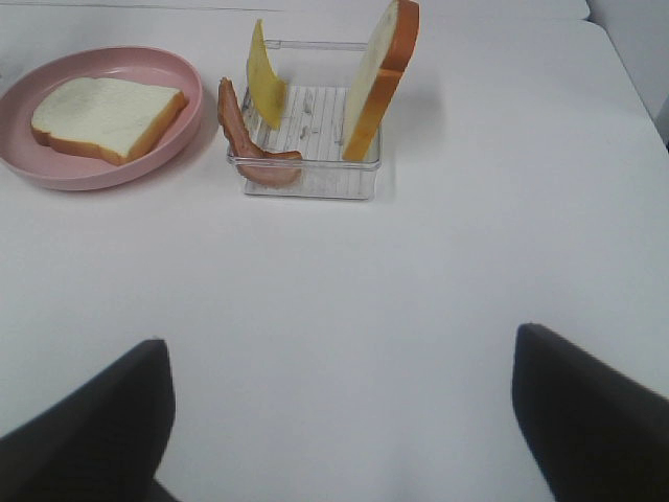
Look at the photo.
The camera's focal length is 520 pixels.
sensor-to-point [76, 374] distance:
371 millimetres.
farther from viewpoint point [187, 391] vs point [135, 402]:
Point [187, 391].
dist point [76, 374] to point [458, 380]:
267 millimetres.
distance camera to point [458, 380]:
365 millimetres.
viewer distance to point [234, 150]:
452 millimetres.
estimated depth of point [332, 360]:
376 millimetres.
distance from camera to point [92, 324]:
397 millimetres.
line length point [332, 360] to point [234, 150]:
199 millimetres.
